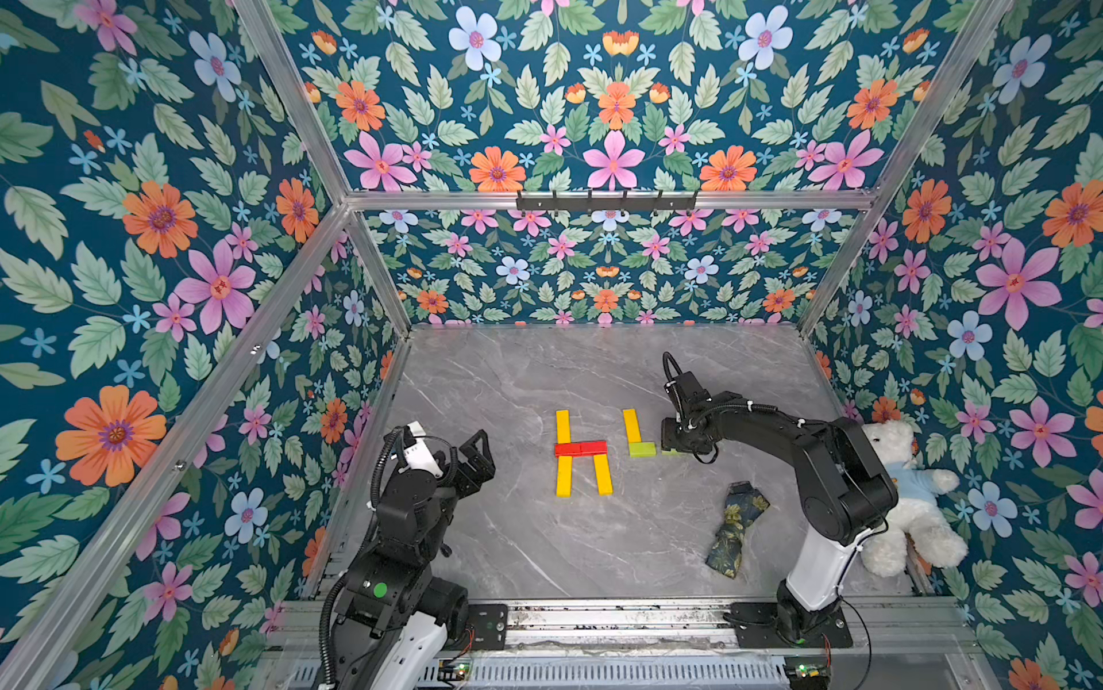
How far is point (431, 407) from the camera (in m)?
1.06
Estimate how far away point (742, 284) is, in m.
1.16
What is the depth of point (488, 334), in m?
1.22
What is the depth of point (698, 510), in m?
0.89
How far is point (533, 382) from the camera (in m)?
1.11
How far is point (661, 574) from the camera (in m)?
0.81
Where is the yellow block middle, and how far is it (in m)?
(633, 430), 1.001 m
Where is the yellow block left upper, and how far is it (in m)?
(564, 478), 0.925 m
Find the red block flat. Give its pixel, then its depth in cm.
(561, 449), 97.0 cm
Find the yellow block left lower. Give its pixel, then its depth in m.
(604, 479), 0.918 m
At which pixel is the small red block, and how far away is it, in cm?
(589, 447), 97.9 cm
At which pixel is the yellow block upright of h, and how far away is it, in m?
(562, 418), 1.023 m
